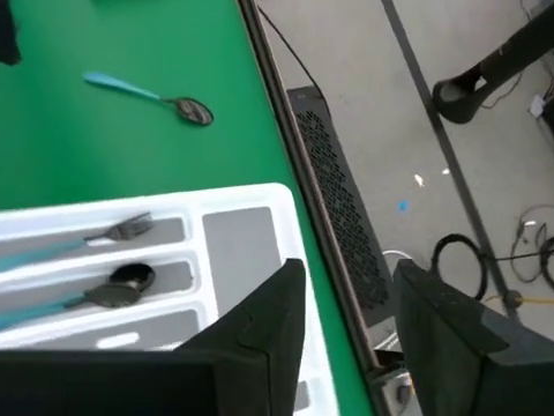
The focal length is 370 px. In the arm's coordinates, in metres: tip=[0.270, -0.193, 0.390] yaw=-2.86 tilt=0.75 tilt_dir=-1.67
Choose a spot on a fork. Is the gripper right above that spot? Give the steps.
Fork: pixel (127, 230)
Where the gripper would land: (218, 320)
Error right in the image ≈ -0.117 m
Error up in the image ≈ 0.102 m
Image right, in the arm's axes = (cos(yaw), sin(yaw)) = (cos(-2.86), sin(-2.86)) = (-0.961, -0.278)
Image up, in the arm's axes = (-sin(yaw), cos(yaw)) = (0.278, -0.961)
Move = error right · image right + error up · image up = -0.117 · (-0.961, -0.278) + 0.102 · (0.278, -0.961) = (0.141, -0.065) m
Target = tip + move = (0.270, -0.193) + (0.141, -0.065) = (0.411, -0.258) m
Distance to move = √(0.141² + (-0.065)²) = 0.155 m
Lined up (within 0.02 m)? 0.155 ≥ 0.02, so no
